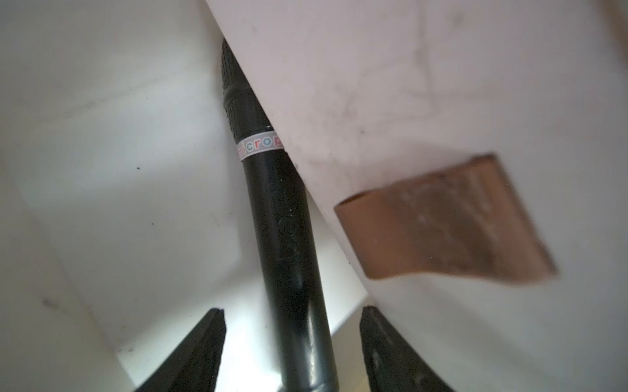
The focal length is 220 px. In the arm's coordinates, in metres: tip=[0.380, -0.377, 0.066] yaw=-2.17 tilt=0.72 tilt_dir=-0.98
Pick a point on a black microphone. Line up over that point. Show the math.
Black microphone: pixel (278, 198)
Going straight down, the gripper lands at: (288, 306)
Offset right in the image ≈ -0.008 m
Offset up in the image ≈ 0.051 m
Image right, in the arm's axes = (cos(yaw), sin(yaw)) = (cos(-2.17), sin(-2.17)) = (-0.564, -0.826)
Image up, in the arm's axes = (-sin(yaw), cos(yaw)) = (0.826, -0.564)
Move = offset right · image right + offset up · image up = -0.008 · (-0.564, -0.826) + 0.051 · (0.826, -0.564) = (0.047, -0.022) m
New position = tip + move = (0.380, -0.377) + (0.047, -0.022) = (0.427, -0.399) m
Distance to move = √(0.047² + (-0.022)²) = 0.052 m
Lined up before the move (within 0.02 m)? 0.052 ≥ 0.02, so no
